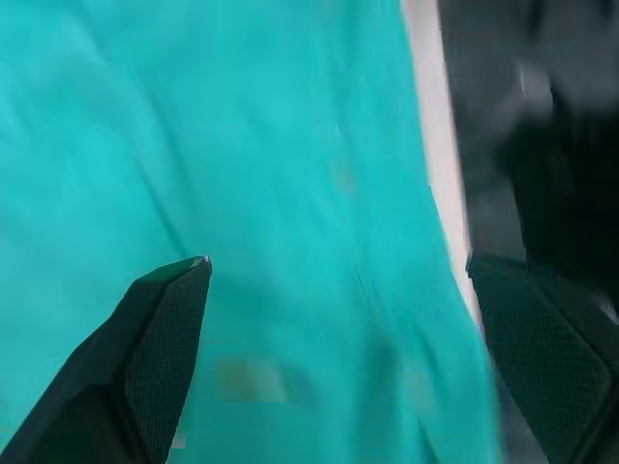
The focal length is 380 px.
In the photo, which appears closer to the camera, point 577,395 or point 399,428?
point 577,395

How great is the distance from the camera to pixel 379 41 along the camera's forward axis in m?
0.202

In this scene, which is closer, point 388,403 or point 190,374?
point 190,374

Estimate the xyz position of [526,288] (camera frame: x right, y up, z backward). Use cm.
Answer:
(4.4, -1.1, -7.6)

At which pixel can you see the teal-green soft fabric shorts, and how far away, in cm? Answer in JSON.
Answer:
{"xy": [242, 145], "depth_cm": 16.9}

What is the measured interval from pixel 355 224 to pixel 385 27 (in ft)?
0.398

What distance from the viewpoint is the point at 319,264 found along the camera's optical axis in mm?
154

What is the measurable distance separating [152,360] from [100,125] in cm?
14.0

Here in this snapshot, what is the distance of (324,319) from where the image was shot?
0.480 ft

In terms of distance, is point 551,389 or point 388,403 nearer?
point 551,389

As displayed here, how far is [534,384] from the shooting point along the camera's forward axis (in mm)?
76

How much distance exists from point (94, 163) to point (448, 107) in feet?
0.570

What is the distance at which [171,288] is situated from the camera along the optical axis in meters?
0.077

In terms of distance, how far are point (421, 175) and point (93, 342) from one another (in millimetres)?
147

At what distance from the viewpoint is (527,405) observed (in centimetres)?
8.0

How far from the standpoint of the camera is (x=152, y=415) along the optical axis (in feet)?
0.216

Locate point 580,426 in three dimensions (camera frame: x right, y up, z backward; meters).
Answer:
(0.047, -0.033, -0.064)

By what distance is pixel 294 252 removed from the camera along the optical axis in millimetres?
155
